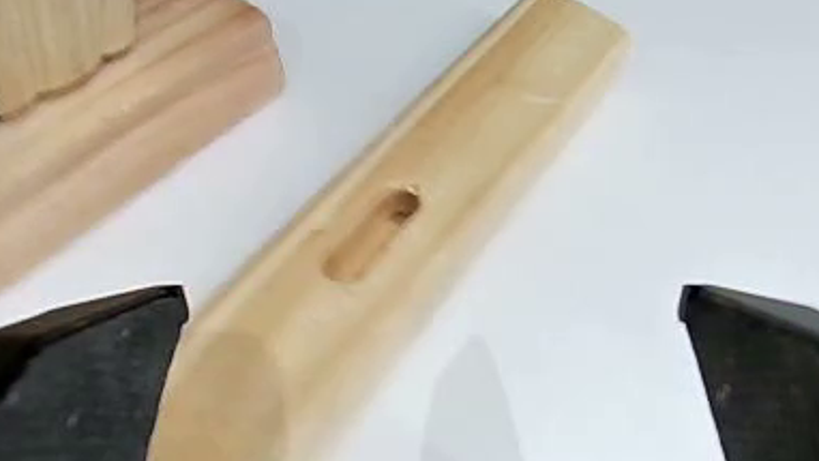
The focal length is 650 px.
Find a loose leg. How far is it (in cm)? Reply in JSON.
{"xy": [513, 99], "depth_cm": 18.5}
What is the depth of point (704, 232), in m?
0.19
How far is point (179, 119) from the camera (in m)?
0.18
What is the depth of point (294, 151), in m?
0.19
